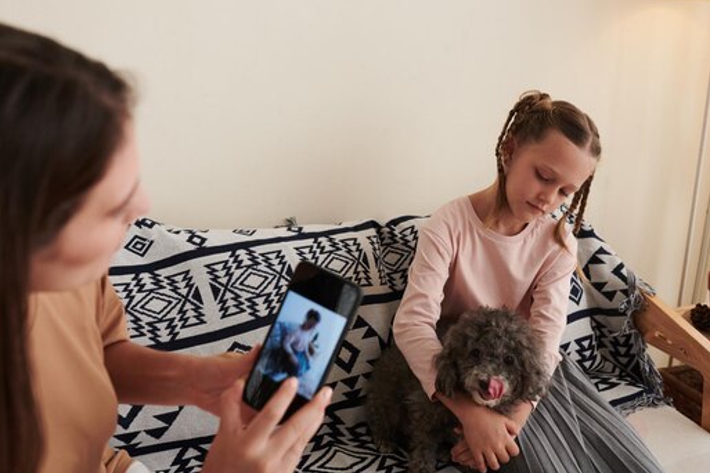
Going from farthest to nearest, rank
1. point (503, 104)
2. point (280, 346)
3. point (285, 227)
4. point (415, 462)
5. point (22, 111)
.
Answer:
point (503, 104)
point (285, 227)
point (415, 462)
point (280, 346)
point (22, 111)

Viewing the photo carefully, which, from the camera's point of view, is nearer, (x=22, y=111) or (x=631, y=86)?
(x=22, y=111)

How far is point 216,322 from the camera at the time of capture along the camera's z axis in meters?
1.51

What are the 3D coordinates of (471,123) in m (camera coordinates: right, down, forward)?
(0.32, -0.31, 2.04)

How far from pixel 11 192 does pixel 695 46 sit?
2283 millimetres

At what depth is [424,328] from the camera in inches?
58.6

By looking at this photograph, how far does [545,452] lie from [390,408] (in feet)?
1.03

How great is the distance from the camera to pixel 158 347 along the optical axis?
1450 millimetres

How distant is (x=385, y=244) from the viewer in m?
1.78

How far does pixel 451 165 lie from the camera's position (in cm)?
205

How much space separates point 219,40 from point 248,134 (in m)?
0.23

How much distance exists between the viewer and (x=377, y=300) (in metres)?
1.69

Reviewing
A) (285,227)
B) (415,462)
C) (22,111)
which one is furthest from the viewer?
(285,227)

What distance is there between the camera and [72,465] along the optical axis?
85 centimetres

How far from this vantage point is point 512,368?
1364mm

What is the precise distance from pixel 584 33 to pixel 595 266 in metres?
0.69

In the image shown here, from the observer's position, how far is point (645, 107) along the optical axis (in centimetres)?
231

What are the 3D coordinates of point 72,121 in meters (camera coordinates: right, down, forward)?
(-0.22, -0.09, 0.58)

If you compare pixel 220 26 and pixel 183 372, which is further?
pixel 220 26

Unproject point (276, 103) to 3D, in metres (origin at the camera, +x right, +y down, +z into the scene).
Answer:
(-0.19, -0.32, 1.76)

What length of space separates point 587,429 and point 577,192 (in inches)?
20.7

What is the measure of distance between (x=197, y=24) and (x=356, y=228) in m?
0.59

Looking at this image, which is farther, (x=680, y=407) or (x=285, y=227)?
(x=680, y=407)
